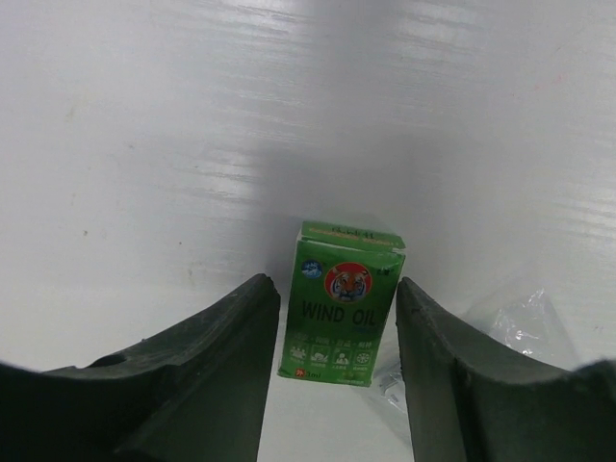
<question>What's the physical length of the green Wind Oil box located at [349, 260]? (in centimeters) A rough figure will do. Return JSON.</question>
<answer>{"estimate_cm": 6}</answer>
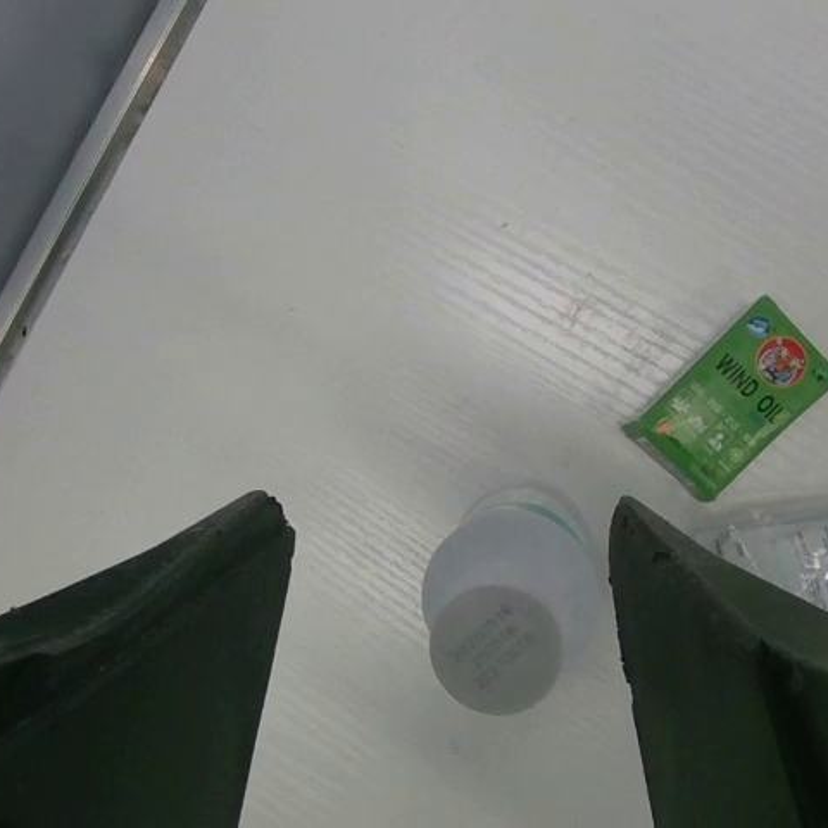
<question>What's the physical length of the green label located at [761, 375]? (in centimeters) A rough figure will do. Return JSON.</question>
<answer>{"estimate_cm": 6}</answer>
